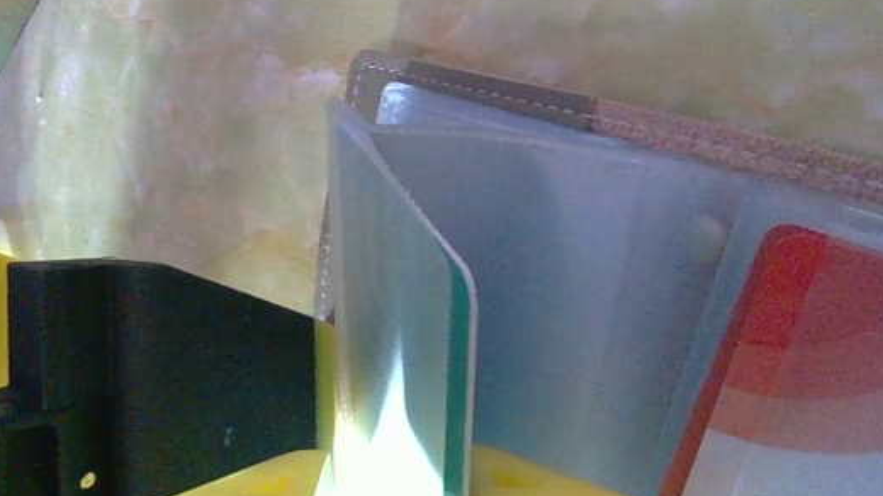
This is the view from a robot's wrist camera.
[request] If the red card at pixel (797, 372) switched sides relative to the gripper, would it end up on the camera's right?
A. no B. yes
[reply] A. no
[request] A vertical line starts at the photo's centre and slides sideways. To cross the red card at pixel (797, 372) before reaching a side edge, which way should it slide, right or left?
A. left B. right
[reply] B. right
